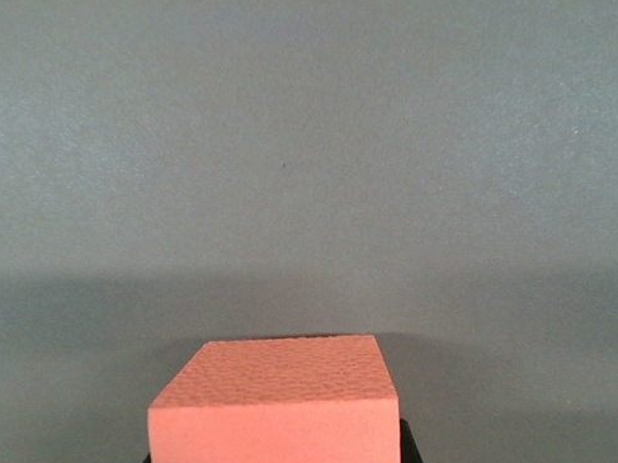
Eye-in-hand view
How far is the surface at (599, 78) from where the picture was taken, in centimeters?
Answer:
The depth is 18 cm.
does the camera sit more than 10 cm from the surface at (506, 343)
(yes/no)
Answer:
yes
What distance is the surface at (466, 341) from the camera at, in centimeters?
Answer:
The camera is 19 cm from the surface at (466, 341).
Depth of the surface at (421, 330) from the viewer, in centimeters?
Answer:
That's 19 cm.
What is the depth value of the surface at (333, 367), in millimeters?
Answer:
Estimated at 141 mm.
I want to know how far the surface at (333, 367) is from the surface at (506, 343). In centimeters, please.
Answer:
I'd say 8 cm.
